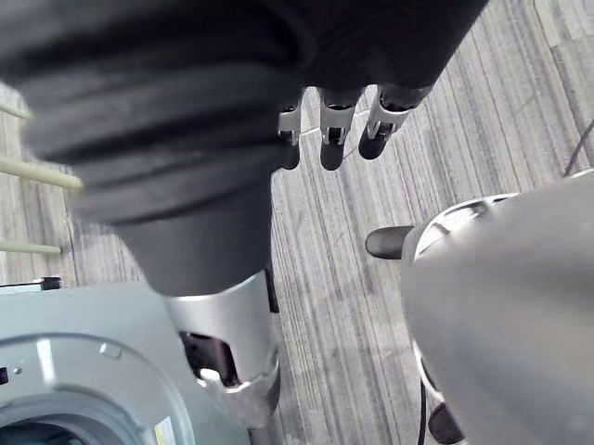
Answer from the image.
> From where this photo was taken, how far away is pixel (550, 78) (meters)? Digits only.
0.527
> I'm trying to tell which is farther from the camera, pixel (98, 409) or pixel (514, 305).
pixel (98, 409)
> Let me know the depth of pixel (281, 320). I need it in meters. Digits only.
0.638
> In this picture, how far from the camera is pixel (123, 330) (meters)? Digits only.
0.423
